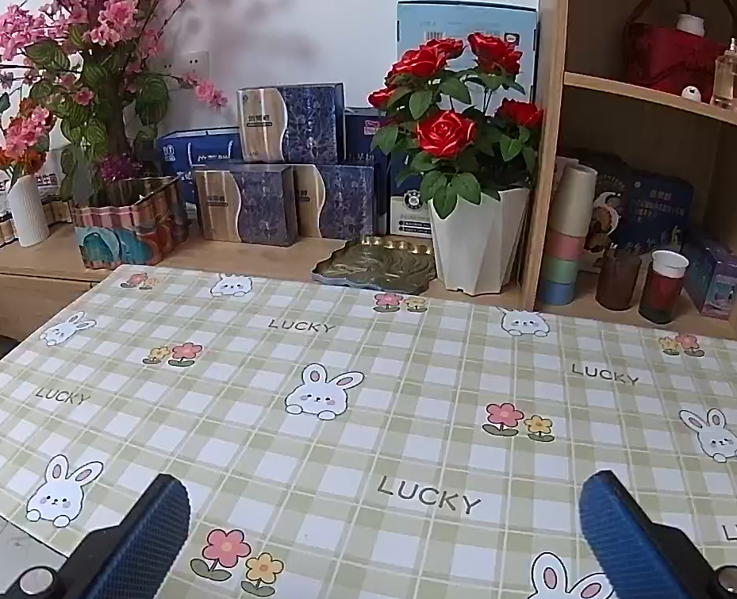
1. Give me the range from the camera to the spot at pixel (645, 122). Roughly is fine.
Its depth is about 85 centimeters.
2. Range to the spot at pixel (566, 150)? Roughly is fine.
Estimated at 91 centimeters.
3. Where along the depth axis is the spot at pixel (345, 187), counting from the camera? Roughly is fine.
The camera is 97 centimeters from the spot at pixel (345, 187).
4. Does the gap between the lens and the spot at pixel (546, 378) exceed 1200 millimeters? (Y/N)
N.
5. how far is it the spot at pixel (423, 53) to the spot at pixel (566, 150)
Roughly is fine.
Estimated: 45 centimeters.
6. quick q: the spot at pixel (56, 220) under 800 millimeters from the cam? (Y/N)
N.
